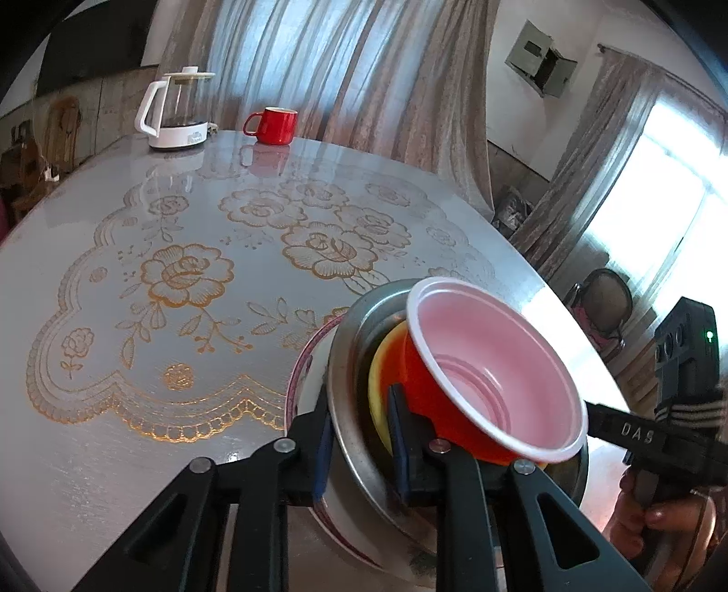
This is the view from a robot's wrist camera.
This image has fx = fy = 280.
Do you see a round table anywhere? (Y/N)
Y
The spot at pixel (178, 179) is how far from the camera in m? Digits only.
0.315
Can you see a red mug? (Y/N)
Y
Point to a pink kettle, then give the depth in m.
not in the image
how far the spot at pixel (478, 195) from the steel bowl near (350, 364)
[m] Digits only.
2.145
